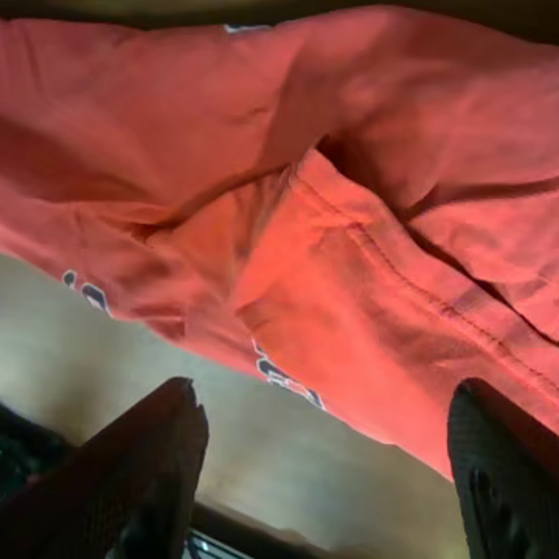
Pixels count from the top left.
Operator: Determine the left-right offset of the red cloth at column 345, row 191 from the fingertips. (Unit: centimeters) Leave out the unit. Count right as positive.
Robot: 0.6
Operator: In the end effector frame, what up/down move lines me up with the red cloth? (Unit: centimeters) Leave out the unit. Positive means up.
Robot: 2.7
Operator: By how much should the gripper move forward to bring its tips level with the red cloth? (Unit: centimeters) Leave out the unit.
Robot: 9.5
